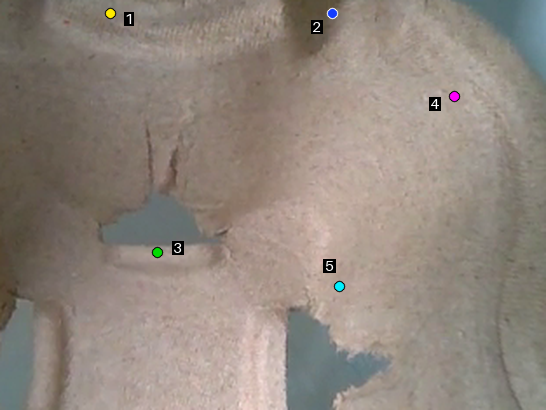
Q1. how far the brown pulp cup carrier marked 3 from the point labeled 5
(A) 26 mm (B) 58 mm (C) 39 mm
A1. A

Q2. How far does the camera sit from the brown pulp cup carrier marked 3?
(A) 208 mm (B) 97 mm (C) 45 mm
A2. B

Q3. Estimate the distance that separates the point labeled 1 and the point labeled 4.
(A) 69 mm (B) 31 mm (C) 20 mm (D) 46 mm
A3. D

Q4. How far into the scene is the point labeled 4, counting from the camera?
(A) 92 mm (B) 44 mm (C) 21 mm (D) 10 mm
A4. A

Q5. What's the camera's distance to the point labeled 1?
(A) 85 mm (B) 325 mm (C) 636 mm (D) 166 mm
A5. A

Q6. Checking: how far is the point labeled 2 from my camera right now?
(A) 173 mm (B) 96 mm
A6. B

